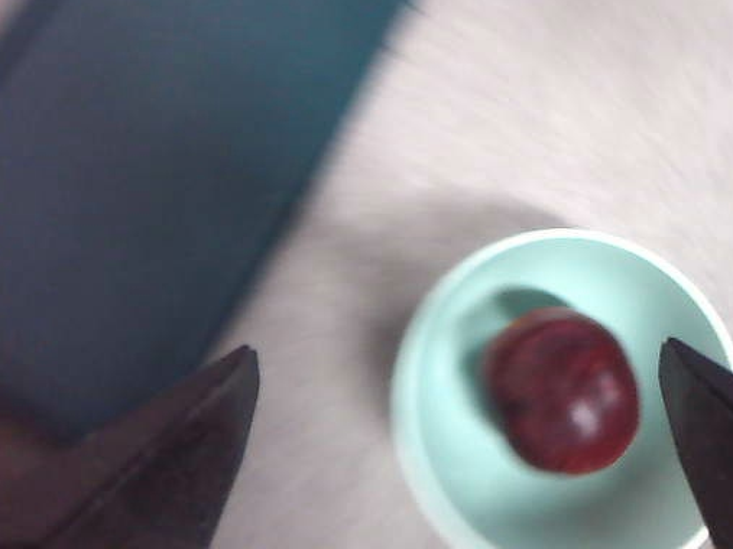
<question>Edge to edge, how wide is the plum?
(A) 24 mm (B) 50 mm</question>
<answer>(B) 50 mm</answer>
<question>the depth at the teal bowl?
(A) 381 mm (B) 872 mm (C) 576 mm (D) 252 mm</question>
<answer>(D) 252 mm</answer>
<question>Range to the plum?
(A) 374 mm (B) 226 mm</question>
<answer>(B) 226 mm</answer>
